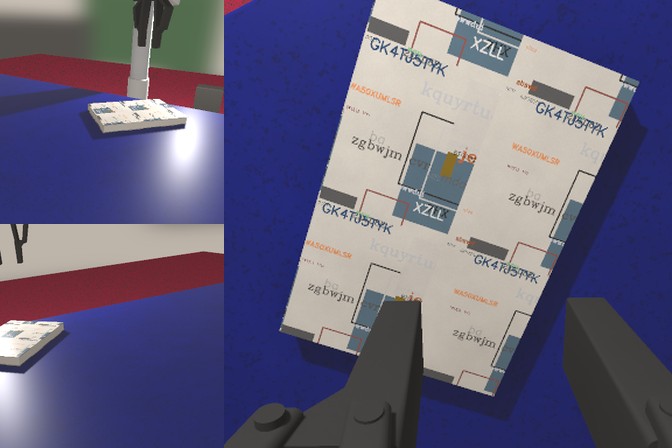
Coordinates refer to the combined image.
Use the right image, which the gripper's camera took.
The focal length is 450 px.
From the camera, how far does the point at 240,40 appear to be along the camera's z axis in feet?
0.866

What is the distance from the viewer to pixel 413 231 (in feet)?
0.914

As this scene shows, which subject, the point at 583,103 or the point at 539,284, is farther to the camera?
the point at 539,284

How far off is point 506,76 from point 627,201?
4.60 inches

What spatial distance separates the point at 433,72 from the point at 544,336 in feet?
0.648

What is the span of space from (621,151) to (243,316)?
0.281 m

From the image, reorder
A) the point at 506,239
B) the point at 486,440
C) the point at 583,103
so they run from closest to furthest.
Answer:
1. the point at 583,103
2. the point at 506,239
3. the point at 486,440

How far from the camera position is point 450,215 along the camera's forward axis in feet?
0.904

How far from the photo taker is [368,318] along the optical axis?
0.296 metres

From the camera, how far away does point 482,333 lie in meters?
0.300

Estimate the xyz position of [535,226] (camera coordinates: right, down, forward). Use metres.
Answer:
(0.055, 0.001, 0.278)

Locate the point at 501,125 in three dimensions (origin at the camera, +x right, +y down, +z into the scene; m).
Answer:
(0.031, -0.057, 0.260)

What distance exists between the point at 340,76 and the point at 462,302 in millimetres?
161

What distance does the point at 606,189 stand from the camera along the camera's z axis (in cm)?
29.1

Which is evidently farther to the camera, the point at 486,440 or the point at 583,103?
the point at 486,440

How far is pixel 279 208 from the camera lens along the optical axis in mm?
294

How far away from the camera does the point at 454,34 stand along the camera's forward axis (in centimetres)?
24.5

